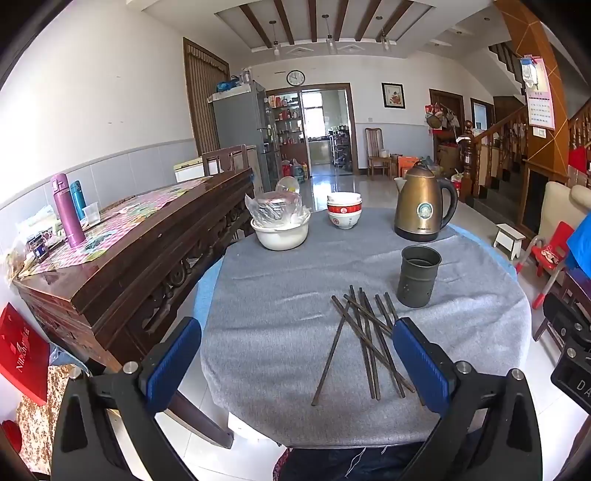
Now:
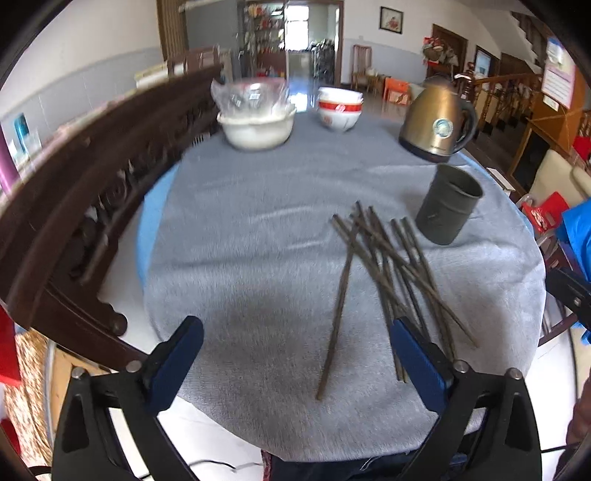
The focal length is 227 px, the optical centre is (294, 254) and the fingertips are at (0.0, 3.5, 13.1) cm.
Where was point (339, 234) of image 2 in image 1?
[336, 309]
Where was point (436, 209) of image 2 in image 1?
[406, 282]
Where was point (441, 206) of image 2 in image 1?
[408, 279]
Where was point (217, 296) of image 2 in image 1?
[252, 348]
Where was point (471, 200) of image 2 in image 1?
[430, 269]
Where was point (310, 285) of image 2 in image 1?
[314, 341]
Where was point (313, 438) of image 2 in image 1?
[307, 429]
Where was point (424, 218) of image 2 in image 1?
[401, 290]
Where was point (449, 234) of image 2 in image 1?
[420, 299]
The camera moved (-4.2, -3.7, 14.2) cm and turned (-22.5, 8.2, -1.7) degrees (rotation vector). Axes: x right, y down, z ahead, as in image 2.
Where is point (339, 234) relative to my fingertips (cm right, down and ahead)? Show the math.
In image 1: (336, 309)
Lens distortion: small
With the camera's turn undone = (336, 309) rotated by (22.5, -8.2, 1.7) degrees = (302, 219)
Shift in x = 302 − 339 = -37 px
Pixels from centre = 302 − 294 = 8 px
Depth = (focal length × move right − pixels from centre × move ahead) / shift = (227 × (-4.2) − 8 × 14.2) / (-37) = (-953.4 − 113.6) / (-37) = -1067 / (-37) = 28.8 cm
Right of the camera = (x − centre x) × depth / focal length = (339 − 294) × 28.8 / 227 = 5.7 cm
Down from the camera = (y − centre y) × depth / focal length = (234 − 254) × 28.8 / 227 = -2.5 cm
Offset = (right, down, depth) − fingertips = (5.7, -2.5, 28.8) − (0.0, 3.5, 13.1) = (5.7, -6.0, 15.7) cm
Between the fingers? no
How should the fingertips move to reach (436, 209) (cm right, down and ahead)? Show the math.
In image 1: (406, 282)
Lens distortion: too large to triangulate
Estimated depth ≈ 25.9 cm
Right of the camera ≈ 19.1 cm
Down from the camera ≈ -6.0 cm
Offset = (right, down, depth) − fingertips = (19.1, -6.0, 25.9) − (0.0, 3.5, 13.1) = (19.1, -9.5, 12.8) cm
Between the fingers? no
